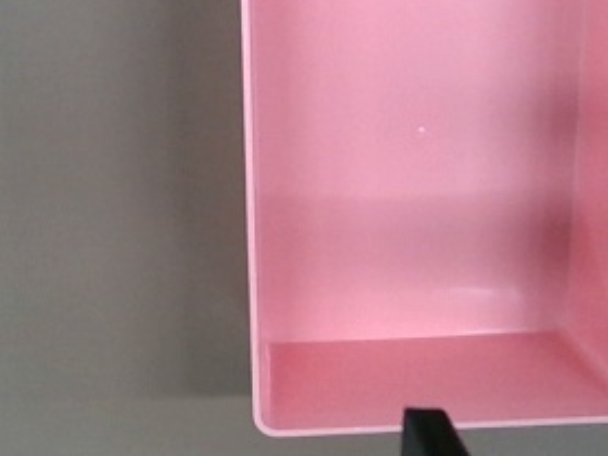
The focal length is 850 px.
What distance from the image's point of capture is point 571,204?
0.608m

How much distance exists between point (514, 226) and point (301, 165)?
15.5 centimetres

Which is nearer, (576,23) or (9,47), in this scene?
(9,47)

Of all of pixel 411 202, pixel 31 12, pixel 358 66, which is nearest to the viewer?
pixel 31 12

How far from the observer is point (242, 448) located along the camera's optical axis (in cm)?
64.7

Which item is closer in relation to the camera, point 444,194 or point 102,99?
point 102,99

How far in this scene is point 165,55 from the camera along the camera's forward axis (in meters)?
0.543

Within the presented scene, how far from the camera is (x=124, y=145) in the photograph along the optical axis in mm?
560

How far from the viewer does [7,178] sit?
55.8cm

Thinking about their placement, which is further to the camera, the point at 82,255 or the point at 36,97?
the point at 82,255

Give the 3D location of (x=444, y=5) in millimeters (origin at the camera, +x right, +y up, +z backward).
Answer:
(91, 146, -551)

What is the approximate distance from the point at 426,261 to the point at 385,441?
143mm

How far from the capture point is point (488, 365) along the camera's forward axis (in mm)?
597

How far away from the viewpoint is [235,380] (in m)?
0.628

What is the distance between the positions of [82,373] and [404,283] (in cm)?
23.8

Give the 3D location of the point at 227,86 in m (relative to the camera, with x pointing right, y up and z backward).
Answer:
(-0.051, 0.094, -0.555)

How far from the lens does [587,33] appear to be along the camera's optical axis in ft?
1.856

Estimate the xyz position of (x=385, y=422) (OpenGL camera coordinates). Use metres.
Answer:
(0.047, -0.114, -0.536)

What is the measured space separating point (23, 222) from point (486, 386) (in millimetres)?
323

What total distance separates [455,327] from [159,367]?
0.212 m

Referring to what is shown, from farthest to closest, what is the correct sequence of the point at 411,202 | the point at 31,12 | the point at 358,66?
the point at 411,202 → the point at 358,66 → the point at 31,12

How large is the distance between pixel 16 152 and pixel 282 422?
244 mm

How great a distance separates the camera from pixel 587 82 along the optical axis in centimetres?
57.2
